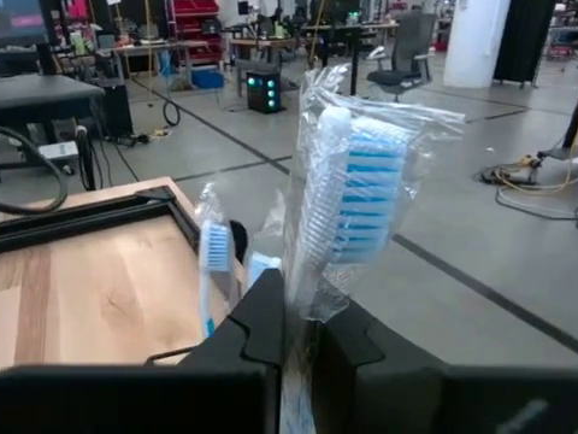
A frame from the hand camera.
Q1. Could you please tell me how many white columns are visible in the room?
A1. There is one white column.

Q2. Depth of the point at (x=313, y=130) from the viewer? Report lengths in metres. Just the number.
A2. 0.07

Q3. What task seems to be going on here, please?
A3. Picking up wrapped toothbrushes

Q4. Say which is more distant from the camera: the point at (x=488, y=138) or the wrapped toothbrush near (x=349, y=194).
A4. point at (x=488, y=138)

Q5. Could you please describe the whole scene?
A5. A black gripper holds an item in clear plastic wrapping in the foreground, beside a light wooden surface with a black frame on it. Behind it is a large workshop-like room with a grey floor marked by dark lines. Desks, an office chair, cables and a white column can be seen in the background.

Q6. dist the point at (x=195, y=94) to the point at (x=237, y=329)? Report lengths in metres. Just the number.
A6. 6.23

